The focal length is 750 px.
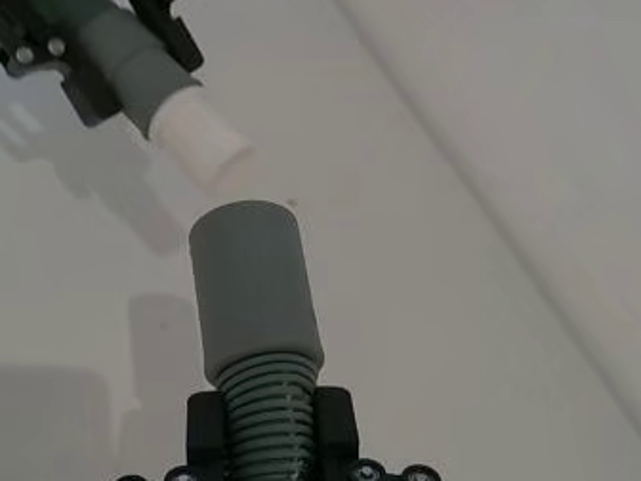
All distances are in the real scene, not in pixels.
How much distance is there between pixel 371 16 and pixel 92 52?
319 mm

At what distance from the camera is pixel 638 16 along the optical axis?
1.422ft

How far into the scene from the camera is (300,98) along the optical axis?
0.425 meters

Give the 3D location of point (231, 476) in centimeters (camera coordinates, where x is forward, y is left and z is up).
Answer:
(15.0, 1.8, -4.8)

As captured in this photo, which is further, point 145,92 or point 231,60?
point 231,60

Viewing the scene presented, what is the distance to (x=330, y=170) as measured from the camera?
40.3 centimetres

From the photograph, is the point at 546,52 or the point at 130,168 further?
the point at 546,52

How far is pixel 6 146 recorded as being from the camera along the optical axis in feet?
0.974

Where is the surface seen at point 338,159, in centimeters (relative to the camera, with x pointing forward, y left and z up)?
(41.3, -0.9, 4.4)

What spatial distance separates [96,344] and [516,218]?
285 mm

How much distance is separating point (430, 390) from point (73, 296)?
0.166 metres

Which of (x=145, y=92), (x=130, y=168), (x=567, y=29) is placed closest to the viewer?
(x=145, y=92)

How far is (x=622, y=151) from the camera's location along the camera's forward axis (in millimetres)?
461

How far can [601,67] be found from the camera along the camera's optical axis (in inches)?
17.86

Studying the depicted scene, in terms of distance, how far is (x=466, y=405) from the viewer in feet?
1.163

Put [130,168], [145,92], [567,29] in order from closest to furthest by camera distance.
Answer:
[145,92] → [130,168] → [567,29]

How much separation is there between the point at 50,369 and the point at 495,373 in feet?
0.714

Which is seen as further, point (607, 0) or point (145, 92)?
point (607, 0)

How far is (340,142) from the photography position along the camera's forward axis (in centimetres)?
42.2

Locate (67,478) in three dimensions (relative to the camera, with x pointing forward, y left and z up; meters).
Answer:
(0.241, 0.084, -0.079)

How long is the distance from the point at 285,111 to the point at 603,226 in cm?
21.0

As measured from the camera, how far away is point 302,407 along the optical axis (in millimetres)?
157

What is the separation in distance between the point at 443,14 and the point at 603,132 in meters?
0.126
